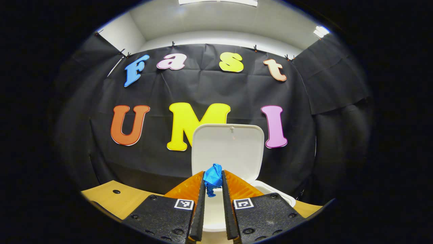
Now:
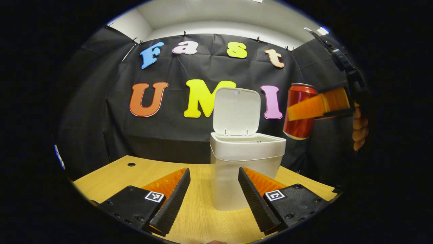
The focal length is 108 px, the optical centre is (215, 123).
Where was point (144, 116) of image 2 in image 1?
[125, 145]
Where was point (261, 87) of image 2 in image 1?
[262, 109]
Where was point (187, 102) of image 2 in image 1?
[171, 132]
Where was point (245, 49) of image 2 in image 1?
[240, 61]
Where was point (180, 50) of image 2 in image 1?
[165, 65]
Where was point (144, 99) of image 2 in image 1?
[124, 125]
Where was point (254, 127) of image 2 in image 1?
[253, 172]
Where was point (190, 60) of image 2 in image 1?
[176, 78]
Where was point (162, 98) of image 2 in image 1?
[143, 125]
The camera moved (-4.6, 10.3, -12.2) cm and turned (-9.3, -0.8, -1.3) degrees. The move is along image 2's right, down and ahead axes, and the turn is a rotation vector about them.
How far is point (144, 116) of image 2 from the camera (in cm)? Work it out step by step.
In image 1: (125, 145)
Lens distortion: too large to triangulate
Estimated depth: about 58.0 cm
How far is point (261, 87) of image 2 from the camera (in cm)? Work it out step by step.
In image 1: (262, 109)
Lens distortion: too large to triangulate
Estimated depth: about 68.7 cm
